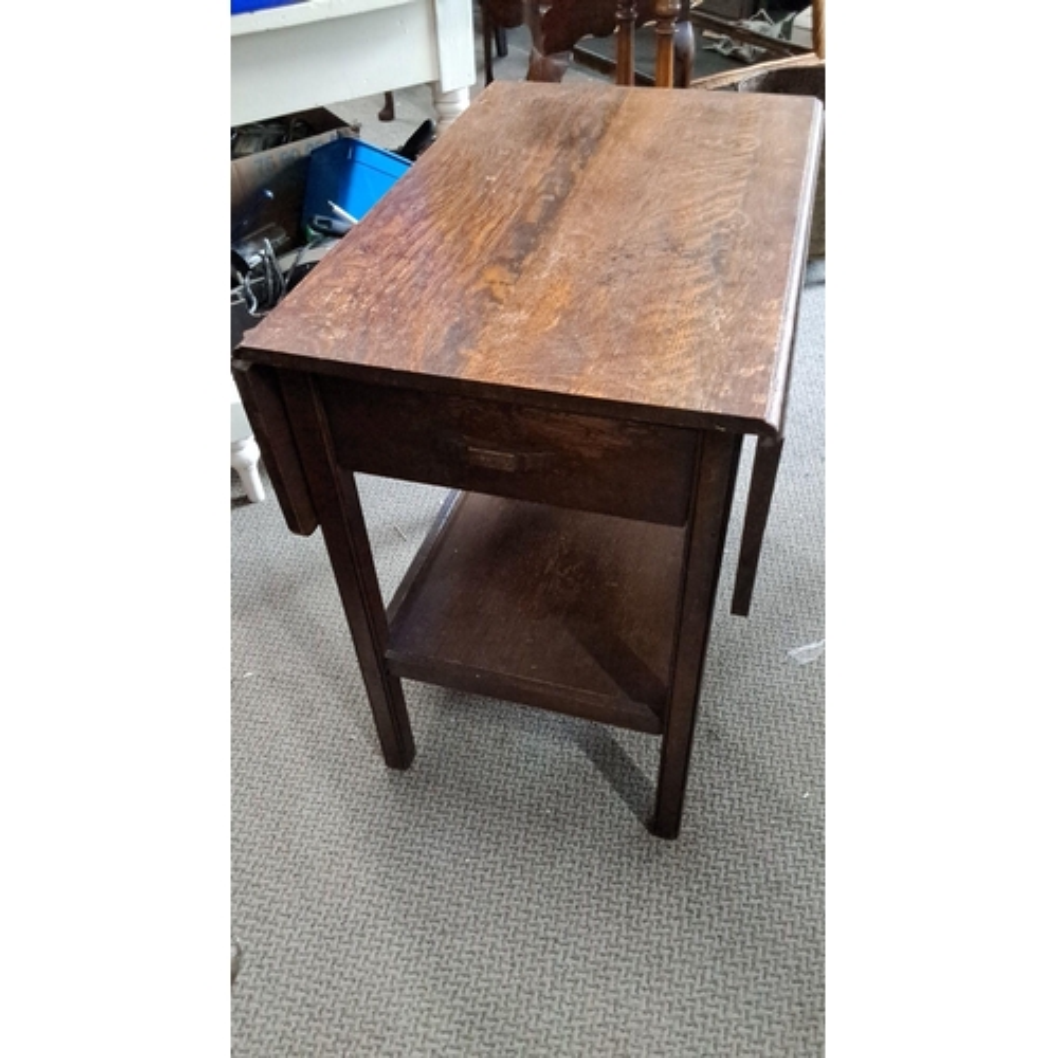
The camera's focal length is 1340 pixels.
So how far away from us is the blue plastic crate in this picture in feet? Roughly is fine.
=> 9
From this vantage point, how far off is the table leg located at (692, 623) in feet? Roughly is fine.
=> 5
